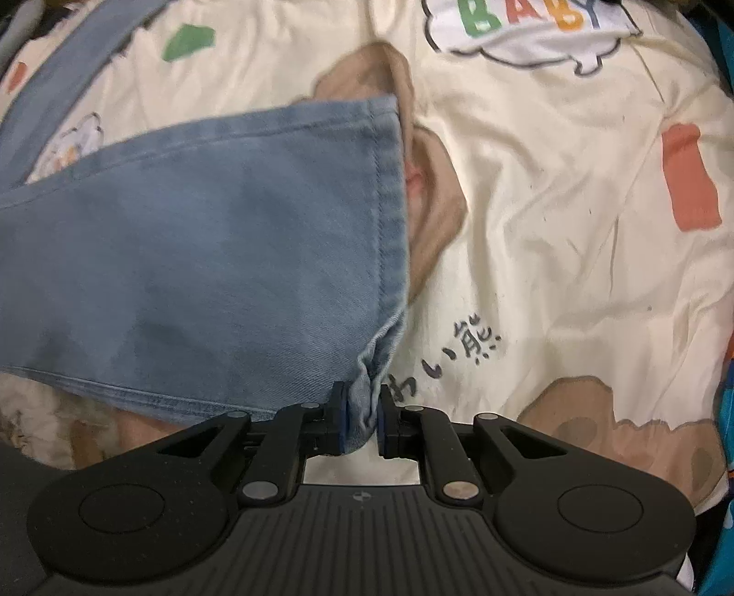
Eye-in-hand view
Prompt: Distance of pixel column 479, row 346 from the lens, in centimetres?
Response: 19 cm.

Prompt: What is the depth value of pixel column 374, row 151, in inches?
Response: 7 in.

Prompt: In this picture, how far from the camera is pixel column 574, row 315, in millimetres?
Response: 177 mm.

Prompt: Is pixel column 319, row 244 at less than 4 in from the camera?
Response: Nope.

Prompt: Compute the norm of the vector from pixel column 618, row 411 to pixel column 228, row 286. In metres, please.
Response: 0.26 m.

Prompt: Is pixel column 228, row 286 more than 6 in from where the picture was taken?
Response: Yep.

